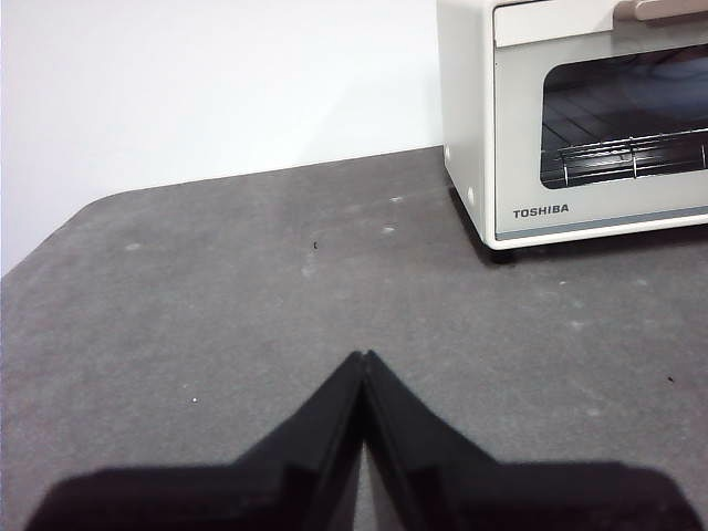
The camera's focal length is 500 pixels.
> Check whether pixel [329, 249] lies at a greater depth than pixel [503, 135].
Yep
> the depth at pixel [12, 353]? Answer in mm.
412 mm
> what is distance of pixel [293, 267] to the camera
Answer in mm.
473 mm
